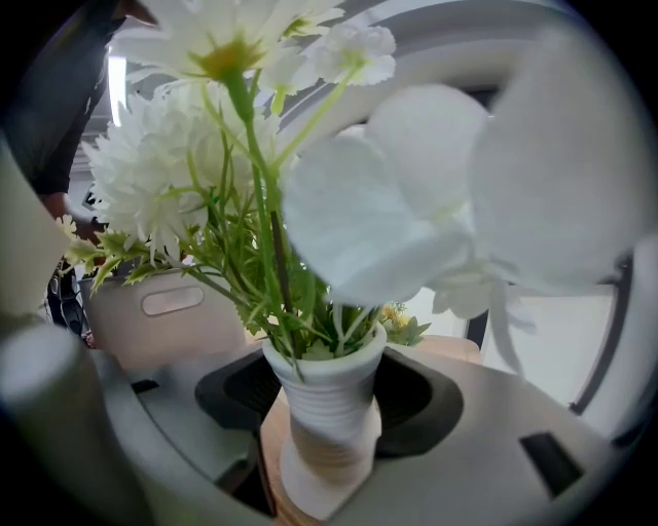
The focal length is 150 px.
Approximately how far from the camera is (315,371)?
5.2cm

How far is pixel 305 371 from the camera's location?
0.052 m

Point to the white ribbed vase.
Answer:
[327,390]
